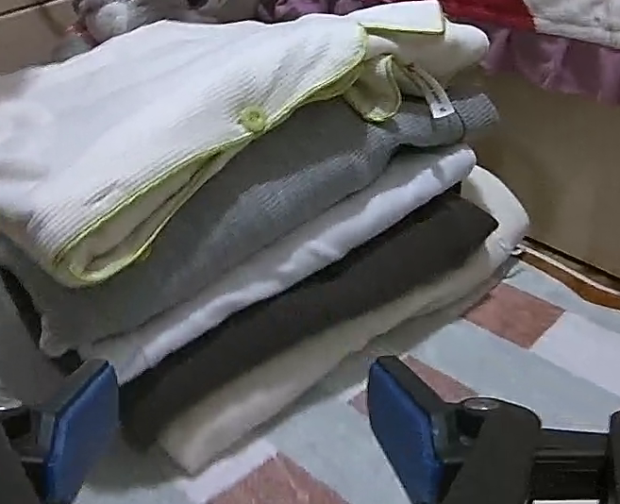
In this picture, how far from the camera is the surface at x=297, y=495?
The estimated depth of the surface at x=297, y=495 from the camera is 42.9 cm.
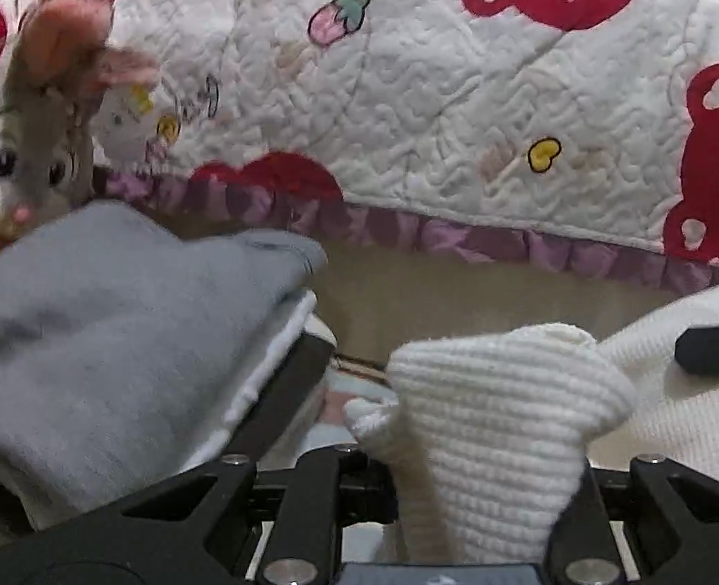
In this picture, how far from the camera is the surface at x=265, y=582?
The estimated depth of the surface at x=265, y=582 from the camera is 6.2 cm.
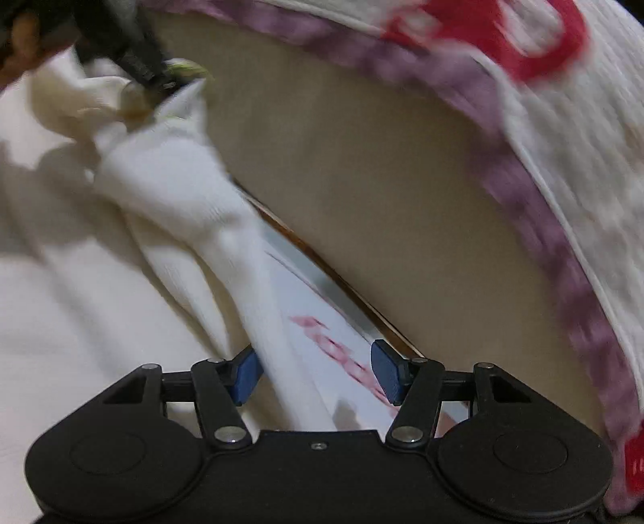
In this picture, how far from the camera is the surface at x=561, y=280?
The estimated depth of the surface at x=561, y=280 from the camera is 22.4 cm.
